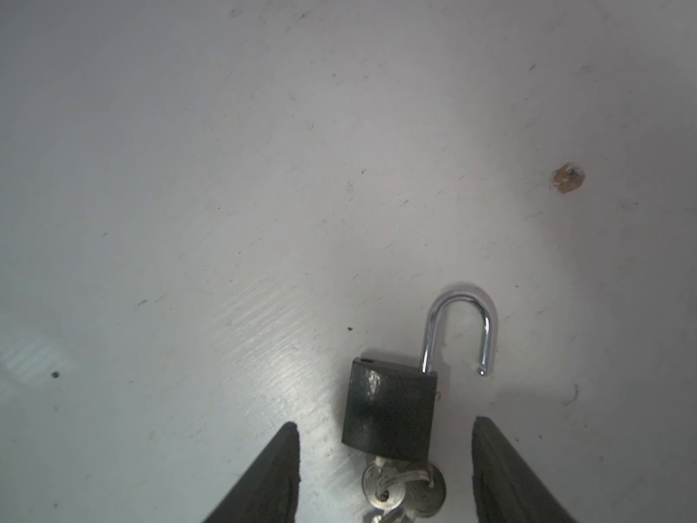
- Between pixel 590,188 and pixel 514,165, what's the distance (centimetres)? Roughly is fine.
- About 3 cm.
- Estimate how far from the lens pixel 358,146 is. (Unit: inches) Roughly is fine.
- About 5 in.
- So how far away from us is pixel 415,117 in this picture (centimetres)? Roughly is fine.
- About 12 cm.
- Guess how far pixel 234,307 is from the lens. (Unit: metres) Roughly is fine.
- About 0.13 m.
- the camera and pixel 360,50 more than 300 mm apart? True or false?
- False.
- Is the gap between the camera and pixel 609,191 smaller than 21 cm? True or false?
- True.
